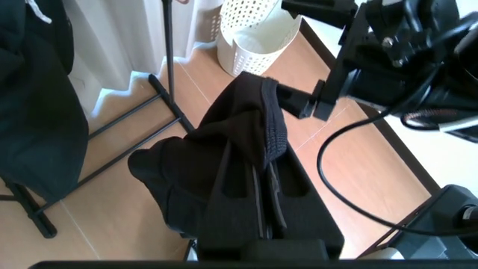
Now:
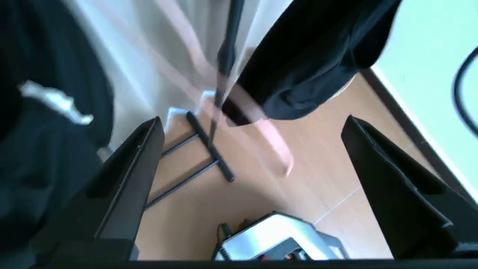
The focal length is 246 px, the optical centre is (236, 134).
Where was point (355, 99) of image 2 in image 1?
[303, 65]
